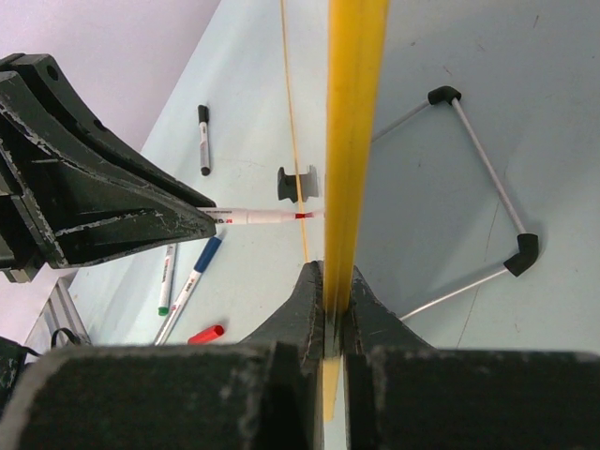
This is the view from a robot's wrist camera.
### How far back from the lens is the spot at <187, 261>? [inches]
18.8 inches

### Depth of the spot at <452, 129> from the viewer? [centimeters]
28.1 centimeters

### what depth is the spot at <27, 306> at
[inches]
30.5 inches

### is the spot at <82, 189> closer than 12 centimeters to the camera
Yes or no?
No

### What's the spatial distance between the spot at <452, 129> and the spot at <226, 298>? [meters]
0.256 meters

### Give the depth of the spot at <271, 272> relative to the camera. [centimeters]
36.6 centimeters

